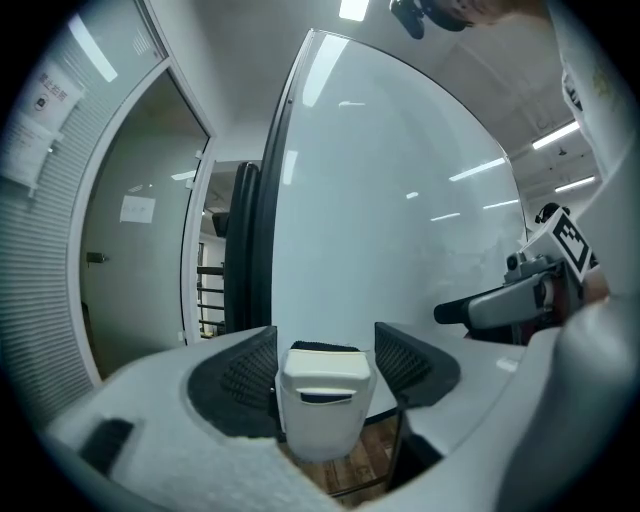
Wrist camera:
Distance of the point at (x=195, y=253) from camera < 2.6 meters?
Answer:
yes
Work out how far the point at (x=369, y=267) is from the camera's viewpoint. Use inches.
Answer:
around 6 inches
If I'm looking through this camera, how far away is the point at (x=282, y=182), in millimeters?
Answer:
around 134 millimeters
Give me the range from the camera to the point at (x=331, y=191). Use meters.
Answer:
around 0.15 meters
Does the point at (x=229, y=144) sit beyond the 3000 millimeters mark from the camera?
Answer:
no
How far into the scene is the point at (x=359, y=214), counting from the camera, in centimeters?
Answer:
around 15 centimeters
